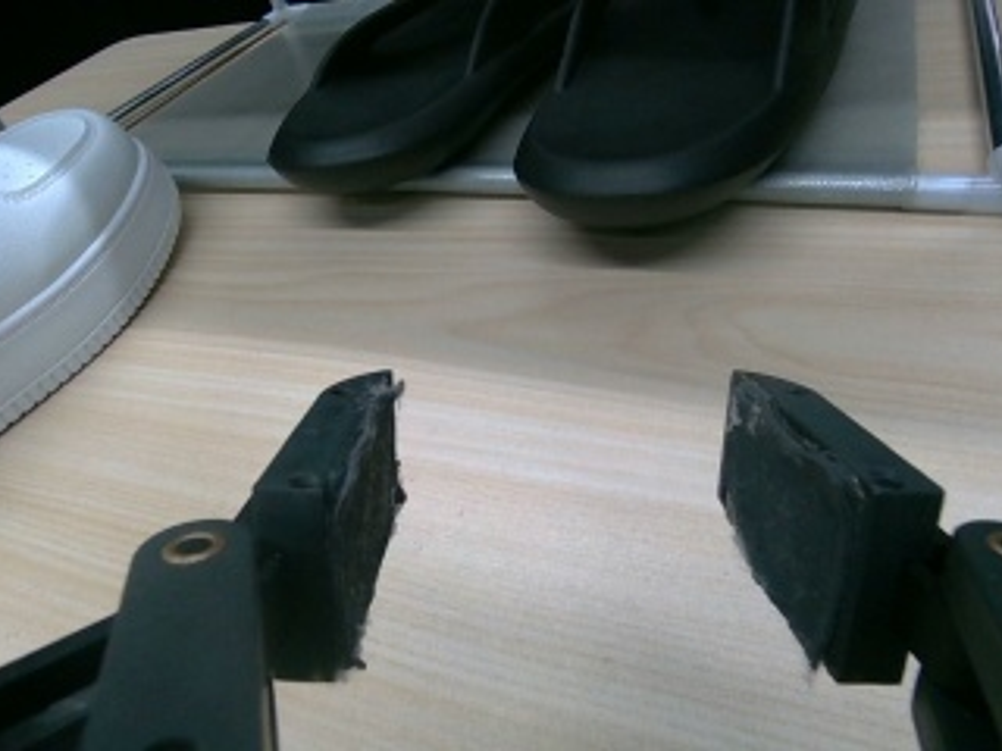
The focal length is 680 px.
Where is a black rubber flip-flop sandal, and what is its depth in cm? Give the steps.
Position in the image: (674, 111)
Endpoints: (537, 114), (809, 114)
Size in pixels = 809 - 537 = 272 px
Real size ≈ 9.2 cm
Depth = focal length · real size / size in pixels = 680 · 9.2 / 272 = 23.0 cm
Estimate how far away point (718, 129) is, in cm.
20.7
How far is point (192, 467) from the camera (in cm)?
20.6
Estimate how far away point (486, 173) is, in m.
0.28
